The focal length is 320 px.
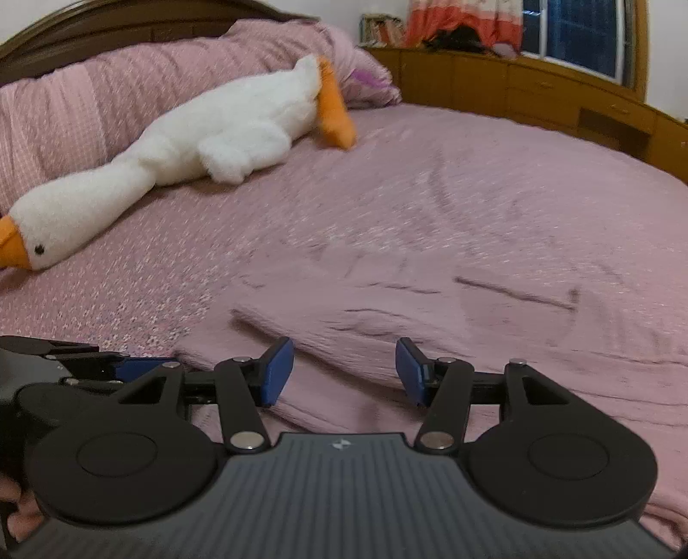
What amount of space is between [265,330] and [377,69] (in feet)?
4.853

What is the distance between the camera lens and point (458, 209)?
17.71 inches

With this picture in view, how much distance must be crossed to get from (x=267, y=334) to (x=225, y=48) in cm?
88.2

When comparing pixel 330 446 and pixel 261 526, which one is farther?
pixel 330 446

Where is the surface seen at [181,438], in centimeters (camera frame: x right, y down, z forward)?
(-3.2, 3.3, 5.1)

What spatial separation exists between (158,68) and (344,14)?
203.4cm

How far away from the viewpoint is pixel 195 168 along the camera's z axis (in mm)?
557

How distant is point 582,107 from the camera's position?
1.499 metres

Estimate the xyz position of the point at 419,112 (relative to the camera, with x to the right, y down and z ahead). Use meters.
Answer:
(0.309, -0.648, 1.197)

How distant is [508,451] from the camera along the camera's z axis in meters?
0.048

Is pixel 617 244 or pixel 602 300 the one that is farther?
pixel 617 244

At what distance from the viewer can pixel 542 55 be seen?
1.778 meters

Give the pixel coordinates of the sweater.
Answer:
(430, 310)

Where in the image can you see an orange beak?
(8, 249)

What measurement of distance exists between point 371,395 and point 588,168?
0.906m

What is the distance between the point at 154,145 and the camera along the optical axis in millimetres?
487

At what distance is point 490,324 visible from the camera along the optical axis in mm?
259

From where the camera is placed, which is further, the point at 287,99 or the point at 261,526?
the point at 287,99

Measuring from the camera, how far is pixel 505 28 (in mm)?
1698
